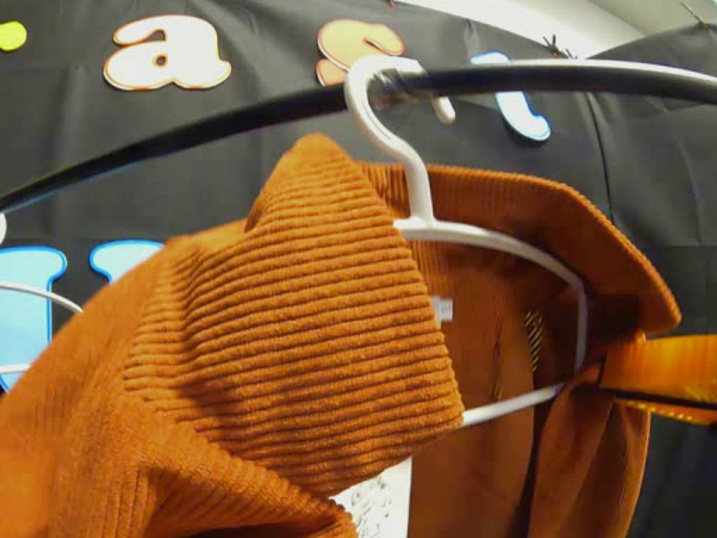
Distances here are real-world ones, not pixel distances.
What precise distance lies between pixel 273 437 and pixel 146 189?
679 millimetres

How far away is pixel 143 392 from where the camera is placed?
0.10 m

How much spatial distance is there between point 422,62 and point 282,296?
39.48 inches

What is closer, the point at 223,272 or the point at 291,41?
the point at 223,272

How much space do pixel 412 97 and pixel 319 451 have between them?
169mm

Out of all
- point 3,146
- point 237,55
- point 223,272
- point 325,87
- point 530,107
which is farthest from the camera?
point 530,107

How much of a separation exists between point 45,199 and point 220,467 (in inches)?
28.03

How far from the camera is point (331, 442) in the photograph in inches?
3.75

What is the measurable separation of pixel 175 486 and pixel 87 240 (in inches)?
26.12

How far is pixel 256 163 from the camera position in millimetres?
737

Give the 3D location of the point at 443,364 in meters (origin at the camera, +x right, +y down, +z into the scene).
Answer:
(0.021, 0.024, 0.103)

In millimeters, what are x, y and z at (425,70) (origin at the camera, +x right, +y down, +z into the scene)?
(38, -101, 186)

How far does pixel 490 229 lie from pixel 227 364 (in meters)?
0.14

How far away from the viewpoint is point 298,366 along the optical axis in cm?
9.8

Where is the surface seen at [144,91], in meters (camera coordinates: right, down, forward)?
(-0.346, -0.381, 0.689)

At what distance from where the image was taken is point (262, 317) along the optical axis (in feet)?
0.33

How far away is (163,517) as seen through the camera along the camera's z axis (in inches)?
3.39

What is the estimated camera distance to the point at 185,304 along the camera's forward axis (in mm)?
108

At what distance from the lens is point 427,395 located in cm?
9.9

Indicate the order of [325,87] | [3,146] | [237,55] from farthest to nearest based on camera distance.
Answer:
[237,55] → [3,146] → [325,87]

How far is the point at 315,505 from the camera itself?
0.10 metres

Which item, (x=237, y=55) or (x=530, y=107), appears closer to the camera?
(x=237, y=55)

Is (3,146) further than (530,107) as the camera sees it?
No
